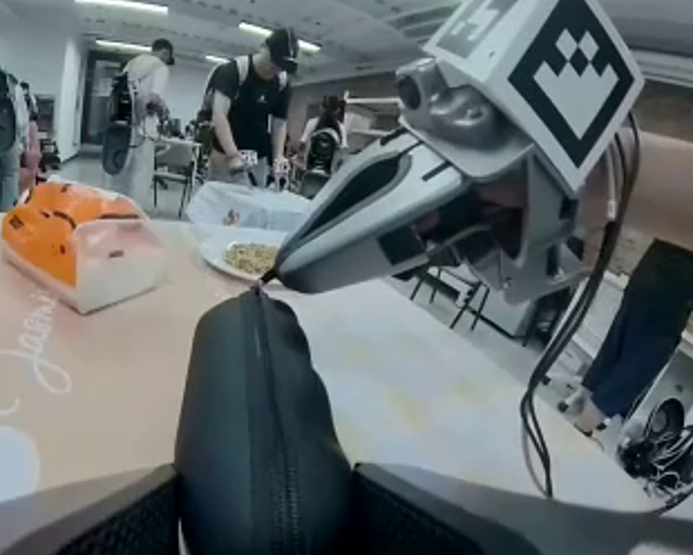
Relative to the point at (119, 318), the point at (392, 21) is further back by three thousand three hundred forty-two millimetres.
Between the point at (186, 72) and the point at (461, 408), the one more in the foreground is the point at (461, 408).
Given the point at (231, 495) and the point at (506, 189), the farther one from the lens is the point at (506, 189).
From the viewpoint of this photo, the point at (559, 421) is two hundred seventy-seven millimetres away.
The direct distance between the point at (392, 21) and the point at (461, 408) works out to four thousand five hundred forty-nine millimetres.
